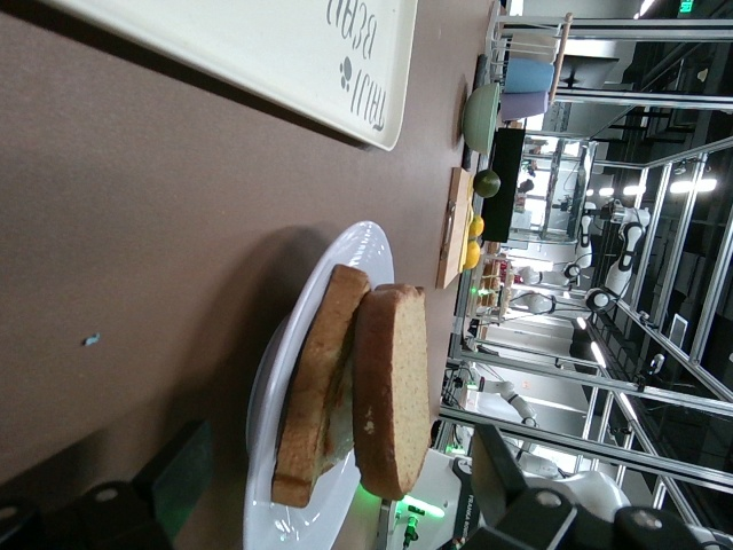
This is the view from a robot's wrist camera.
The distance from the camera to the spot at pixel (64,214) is 11.6 cm.
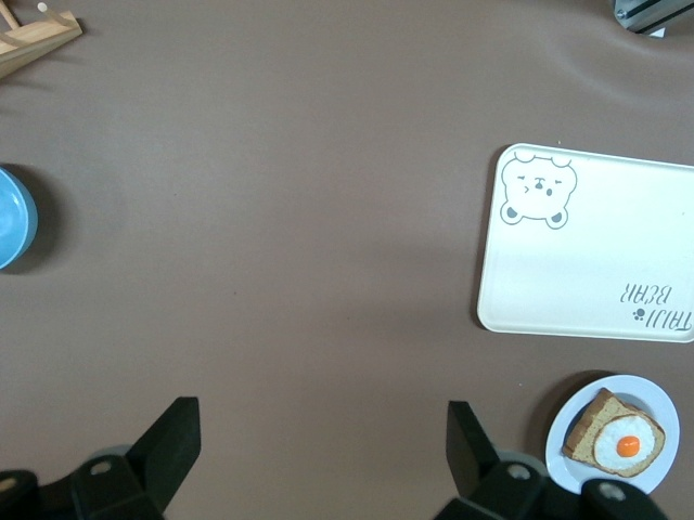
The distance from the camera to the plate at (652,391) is 62.1 cm.
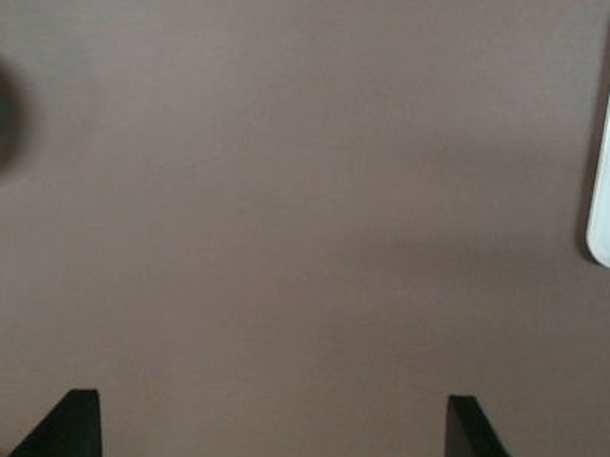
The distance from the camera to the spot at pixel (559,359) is 60.7 cm.
